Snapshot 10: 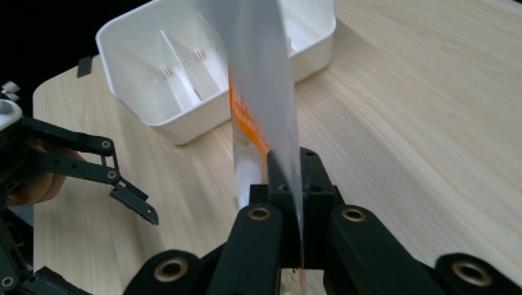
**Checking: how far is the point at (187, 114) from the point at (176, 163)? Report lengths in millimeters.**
62 millimetres.

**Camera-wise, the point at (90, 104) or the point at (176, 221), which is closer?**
The point at (176, 221).

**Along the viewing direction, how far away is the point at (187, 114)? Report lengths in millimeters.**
269 millimetres.

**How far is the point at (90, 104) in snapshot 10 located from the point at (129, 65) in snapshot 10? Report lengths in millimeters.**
105 millimetres.

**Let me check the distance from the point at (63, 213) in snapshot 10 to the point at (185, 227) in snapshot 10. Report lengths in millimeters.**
146 millimetres.

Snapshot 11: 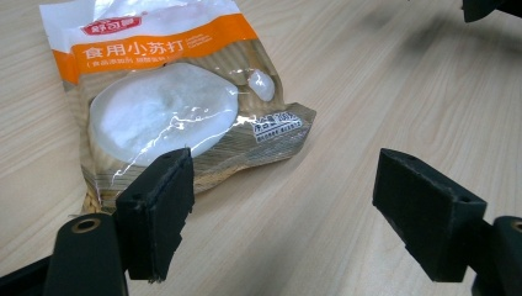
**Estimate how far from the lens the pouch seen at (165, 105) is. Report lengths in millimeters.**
162 millimetres.

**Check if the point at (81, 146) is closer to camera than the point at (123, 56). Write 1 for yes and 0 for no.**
1

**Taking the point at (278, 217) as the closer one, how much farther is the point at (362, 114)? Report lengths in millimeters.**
56 millimetres.

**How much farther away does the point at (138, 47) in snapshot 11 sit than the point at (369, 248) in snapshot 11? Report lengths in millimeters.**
53 millimetres.

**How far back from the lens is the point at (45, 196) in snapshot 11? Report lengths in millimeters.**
148 millimetres.

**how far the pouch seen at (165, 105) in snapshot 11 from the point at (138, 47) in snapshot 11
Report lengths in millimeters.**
71 millimetres.

